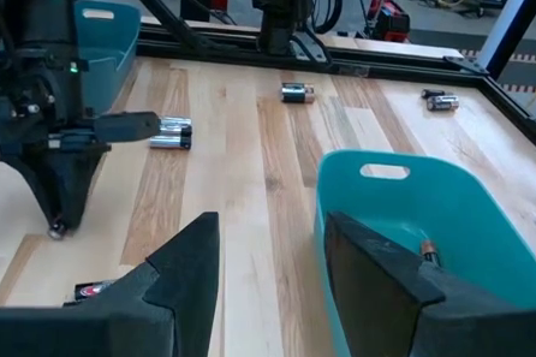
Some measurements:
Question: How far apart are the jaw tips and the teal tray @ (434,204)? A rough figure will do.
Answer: 32 centimetres.

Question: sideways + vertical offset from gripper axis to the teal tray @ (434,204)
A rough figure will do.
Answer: Right: 18 centimetres, down: 11 centimetres.

